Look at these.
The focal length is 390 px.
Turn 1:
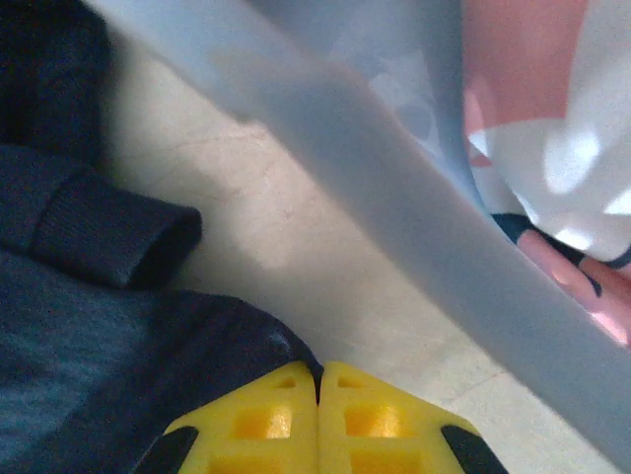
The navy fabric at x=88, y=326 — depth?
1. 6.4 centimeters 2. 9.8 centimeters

2. 9.8 centimeters

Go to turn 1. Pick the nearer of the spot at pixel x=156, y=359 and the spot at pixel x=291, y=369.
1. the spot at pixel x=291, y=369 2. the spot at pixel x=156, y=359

1. the spot at pixel x=291, y=369

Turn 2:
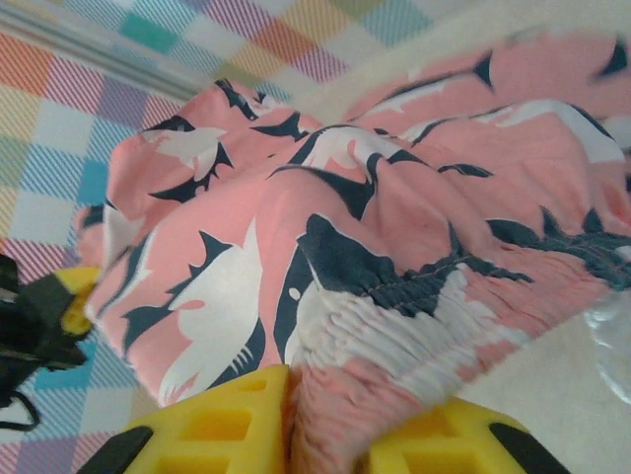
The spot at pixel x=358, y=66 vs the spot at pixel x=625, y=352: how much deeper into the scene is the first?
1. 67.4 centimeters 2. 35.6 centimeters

2. 35.6 centimeters

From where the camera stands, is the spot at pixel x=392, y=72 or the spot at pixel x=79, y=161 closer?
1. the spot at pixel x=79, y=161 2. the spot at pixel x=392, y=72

2. the spot at pixel x=392, y=72

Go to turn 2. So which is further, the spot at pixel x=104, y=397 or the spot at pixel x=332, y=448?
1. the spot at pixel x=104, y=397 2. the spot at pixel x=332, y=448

1. the spot at pixel x=104, y=397

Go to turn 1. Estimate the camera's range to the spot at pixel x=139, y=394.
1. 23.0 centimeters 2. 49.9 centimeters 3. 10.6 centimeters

3. 10.6 centimeters

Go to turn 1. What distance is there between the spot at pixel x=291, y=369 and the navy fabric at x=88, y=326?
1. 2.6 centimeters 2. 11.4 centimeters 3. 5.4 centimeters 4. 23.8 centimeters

3. 5.4 centimeters

